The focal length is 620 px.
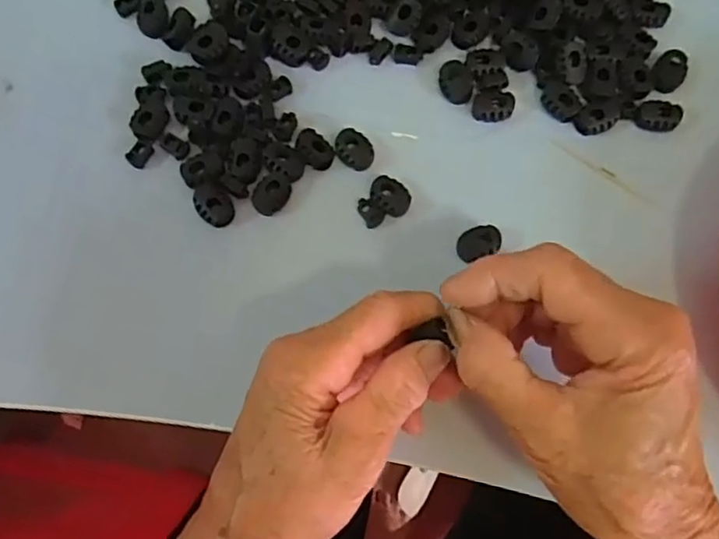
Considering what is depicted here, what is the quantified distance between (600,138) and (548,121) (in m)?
0.028

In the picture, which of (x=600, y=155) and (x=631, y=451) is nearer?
(x=631, y=451)

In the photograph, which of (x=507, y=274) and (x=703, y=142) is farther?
(x=703, y=142)

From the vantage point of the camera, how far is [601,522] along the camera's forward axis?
0.210 m

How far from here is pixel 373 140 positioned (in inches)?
12.80

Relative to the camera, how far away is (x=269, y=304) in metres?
0.311

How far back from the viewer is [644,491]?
0.664 feet

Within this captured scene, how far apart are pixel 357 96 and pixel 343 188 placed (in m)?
0.053

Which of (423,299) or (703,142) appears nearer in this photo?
(423,299)

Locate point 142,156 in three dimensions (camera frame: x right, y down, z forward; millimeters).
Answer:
(-111, -58, 318)

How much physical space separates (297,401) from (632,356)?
116 millimetres

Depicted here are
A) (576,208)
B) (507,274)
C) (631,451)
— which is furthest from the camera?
(576,208)

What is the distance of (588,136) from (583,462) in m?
0.184

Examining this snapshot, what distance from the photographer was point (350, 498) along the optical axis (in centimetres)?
22.3

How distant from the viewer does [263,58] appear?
0.333 m

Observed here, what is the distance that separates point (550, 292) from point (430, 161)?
128 mm

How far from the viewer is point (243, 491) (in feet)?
0.727

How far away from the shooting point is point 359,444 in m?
0.221

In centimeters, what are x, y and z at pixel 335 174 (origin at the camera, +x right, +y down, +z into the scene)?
(-1.3, -4.9, 32.1)

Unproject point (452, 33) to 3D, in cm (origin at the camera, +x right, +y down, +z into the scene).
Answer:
(5.1, -13.0, 34.0)

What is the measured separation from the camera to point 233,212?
311 mm

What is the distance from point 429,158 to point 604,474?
17.9cm

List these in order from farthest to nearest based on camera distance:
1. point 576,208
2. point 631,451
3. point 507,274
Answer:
point 576,208
point 507,274
point 631,451
